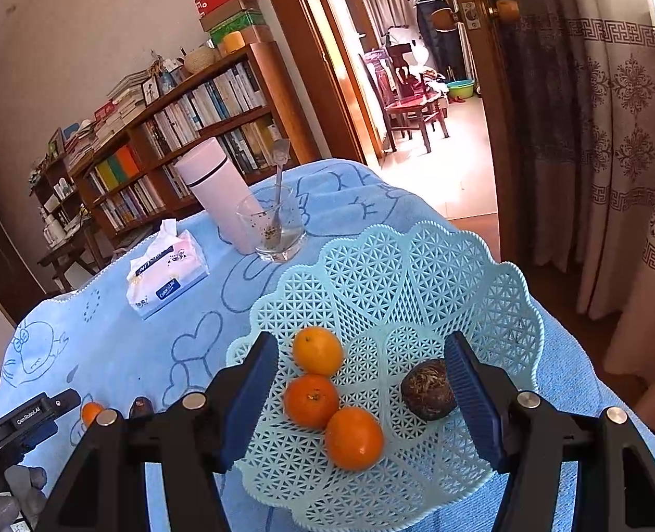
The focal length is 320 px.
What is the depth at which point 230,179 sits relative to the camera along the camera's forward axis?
37.7cm

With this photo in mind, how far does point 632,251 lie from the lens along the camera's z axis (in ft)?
1.80

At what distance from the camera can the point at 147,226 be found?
70.08 inches

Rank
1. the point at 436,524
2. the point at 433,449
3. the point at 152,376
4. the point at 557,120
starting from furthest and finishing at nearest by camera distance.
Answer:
the point at 557,120, the point at 152,376, the point at 433,449, the point at 436,524

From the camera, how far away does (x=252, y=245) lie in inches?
15.64

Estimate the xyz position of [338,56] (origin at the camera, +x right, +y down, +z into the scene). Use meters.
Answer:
(0.028, -0.967, 1.256)

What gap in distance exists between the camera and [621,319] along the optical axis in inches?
19.85

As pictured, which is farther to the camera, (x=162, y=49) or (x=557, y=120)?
(x=162, y=49)

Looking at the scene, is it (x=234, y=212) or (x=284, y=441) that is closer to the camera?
(x=284, y=441)

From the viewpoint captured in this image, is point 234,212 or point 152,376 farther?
point 234,212

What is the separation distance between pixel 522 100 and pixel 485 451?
962 millimetres

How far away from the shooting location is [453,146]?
2382mm

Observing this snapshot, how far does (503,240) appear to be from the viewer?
702 millimetres

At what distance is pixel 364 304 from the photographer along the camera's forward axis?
0.858ft

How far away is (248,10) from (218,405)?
4.520 feet

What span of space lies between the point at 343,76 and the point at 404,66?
5.494 ft

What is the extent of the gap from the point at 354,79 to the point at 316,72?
1127 mm

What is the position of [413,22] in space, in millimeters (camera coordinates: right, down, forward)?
(1165, -3548, 3550)

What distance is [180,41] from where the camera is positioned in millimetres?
1050

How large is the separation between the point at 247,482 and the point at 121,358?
1.025 ft

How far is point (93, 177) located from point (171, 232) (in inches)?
74.64

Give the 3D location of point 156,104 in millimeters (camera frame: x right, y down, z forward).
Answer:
(-812, -729, 1195)

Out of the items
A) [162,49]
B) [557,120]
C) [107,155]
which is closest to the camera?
[557,120]
